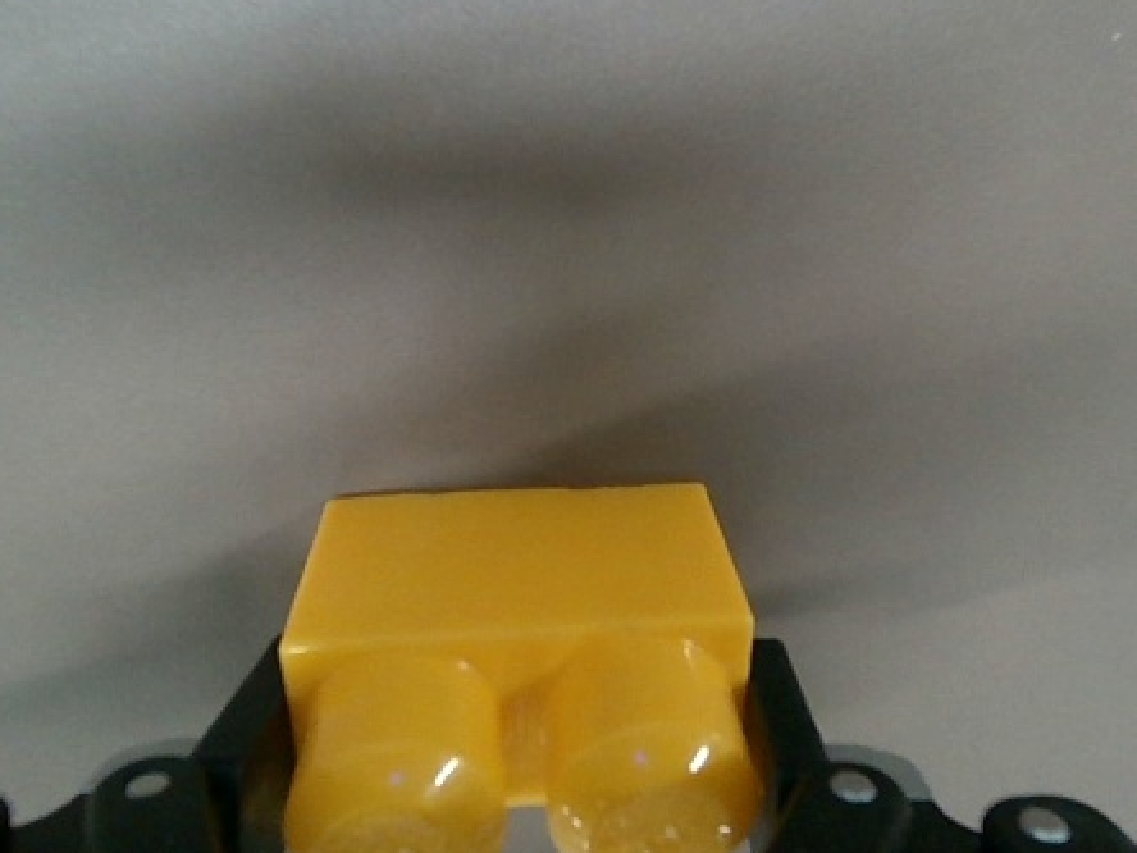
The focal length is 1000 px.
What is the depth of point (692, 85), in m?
0.145
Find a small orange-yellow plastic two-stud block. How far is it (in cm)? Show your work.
Position in the image: (495, 651)
Endpoints: (290, 705), (743, 688)
Size in the image = sqrt((743 - 290)**2 + (705 - 688)**2) = 453 px
True size ~ 6.1 cm
Distance = focal length * true size / size in the image = 1000 * 6.1 / 453 = 13.5 cm
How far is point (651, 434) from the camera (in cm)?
16.2
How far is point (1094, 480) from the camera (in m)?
0.175
